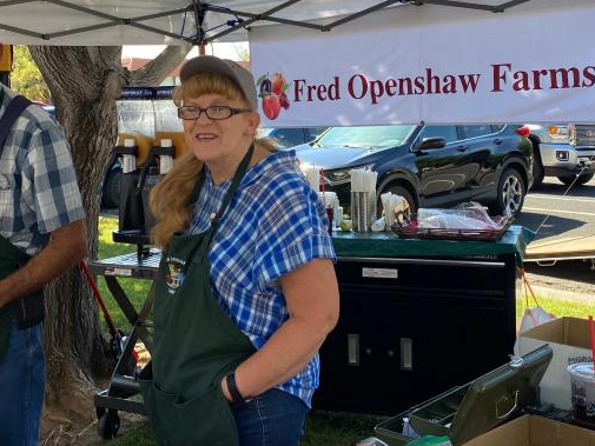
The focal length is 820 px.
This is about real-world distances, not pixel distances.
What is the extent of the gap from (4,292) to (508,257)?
8.10ft

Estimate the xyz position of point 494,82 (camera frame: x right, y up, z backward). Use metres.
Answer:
(0.93, 0.66, -3.80)

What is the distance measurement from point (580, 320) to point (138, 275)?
8.09 ft

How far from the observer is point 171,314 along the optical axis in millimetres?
1977

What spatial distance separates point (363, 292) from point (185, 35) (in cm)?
174

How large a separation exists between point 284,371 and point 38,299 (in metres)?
0.93

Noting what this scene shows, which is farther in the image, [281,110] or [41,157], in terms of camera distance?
[281,110]

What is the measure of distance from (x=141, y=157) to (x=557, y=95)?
212cm

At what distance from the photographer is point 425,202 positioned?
33.7 feet

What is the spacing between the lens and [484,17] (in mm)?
3743

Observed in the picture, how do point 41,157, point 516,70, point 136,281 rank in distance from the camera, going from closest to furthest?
1. point 41,157
2. point 516,70
3. point 136,281

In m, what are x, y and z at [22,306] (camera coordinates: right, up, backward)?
(-0.79, -0.24, -2.38)

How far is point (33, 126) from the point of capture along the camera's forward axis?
238cm

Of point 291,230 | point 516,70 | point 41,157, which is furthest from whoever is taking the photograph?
point 516,70

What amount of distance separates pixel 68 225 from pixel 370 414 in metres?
2.56

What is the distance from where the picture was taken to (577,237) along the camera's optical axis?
10.2 meters

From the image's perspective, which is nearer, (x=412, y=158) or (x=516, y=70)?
(x=516, y=70)

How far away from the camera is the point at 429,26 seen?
3.93m

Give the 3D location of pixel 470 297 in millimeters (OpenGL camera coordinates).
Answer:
(852, -361, -4073)

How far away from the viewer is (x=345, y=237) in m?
4.41

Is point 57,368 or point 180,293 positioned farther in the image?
point 57,368

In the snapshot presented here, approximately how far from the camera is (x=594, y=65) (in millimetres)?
3464

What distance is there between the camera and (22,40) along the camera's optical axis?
424 centimetres
